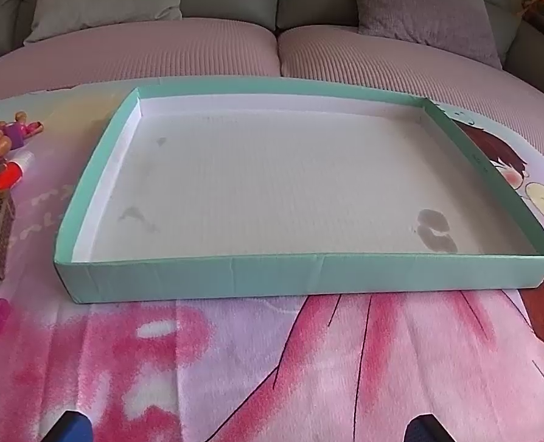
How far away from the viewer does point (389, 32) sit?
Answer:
775 mm
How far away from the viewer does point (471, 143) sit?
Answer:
289 mm
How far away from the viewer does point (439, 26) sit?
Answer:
778 mm
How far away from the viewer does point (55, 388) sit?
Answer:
132 mm
